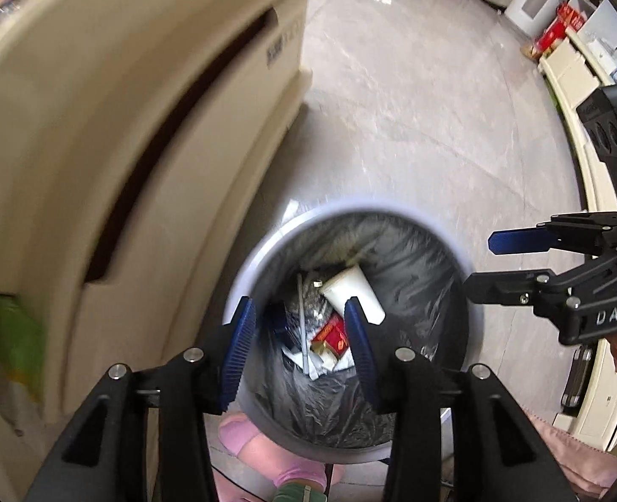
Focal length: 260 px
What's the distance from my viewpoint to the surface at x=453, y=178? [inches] 20.4 in.
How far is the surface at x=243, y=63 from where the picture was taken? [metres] 0.206 m.
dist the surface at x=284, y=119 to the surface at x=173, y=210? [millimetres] 288 mm.
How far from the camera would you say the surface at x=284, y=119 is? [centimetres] 41.3 cm.
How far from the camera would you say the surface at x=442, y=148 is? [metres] 0.533 m.
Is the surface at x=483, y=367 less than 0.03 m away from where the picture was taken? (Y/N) N.
